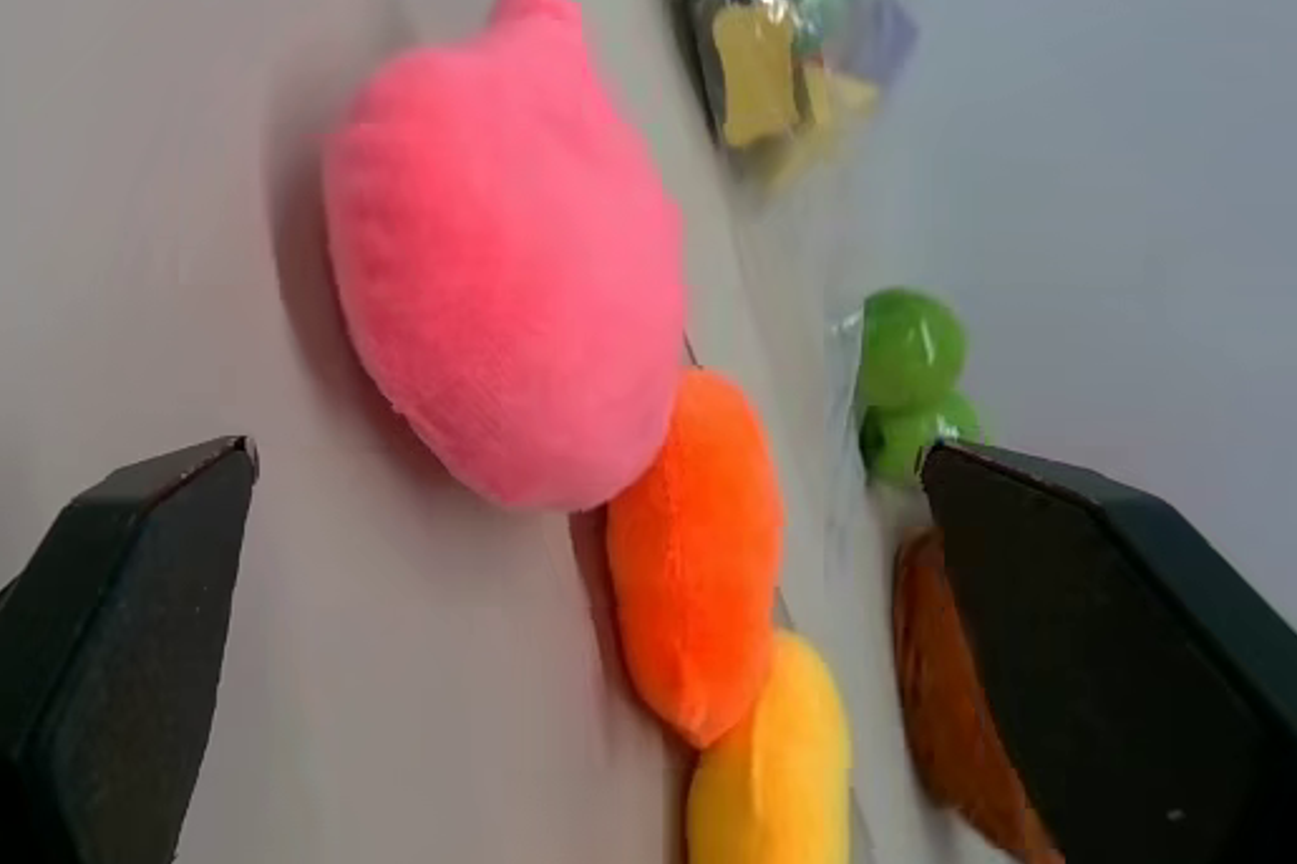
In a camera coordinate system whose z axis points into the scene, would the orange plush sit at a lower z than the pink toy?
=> no
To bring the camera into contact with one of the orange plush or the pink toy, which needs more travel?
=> the orange plush
